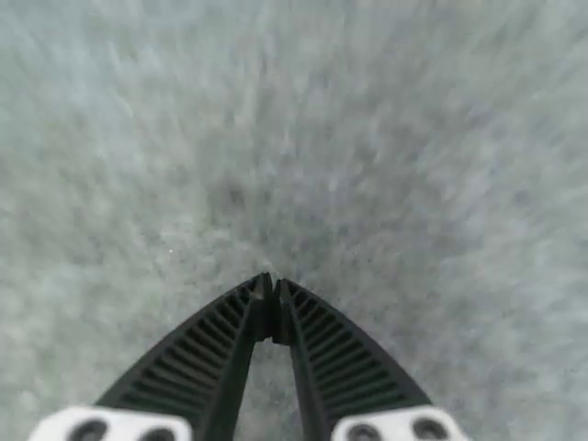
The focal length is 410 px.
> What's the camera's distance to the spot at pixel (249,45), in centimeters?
About 15.0 centimeters
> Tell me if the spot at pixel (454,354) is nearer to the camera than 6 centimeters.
Nope
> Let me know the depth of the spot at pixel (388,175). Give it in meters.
About 0.142 meters
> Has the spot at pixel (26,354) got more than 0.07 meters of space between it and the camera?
Yep
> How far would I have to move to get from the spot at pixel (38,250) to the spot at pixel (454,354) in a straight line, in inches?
About 5.6 inches
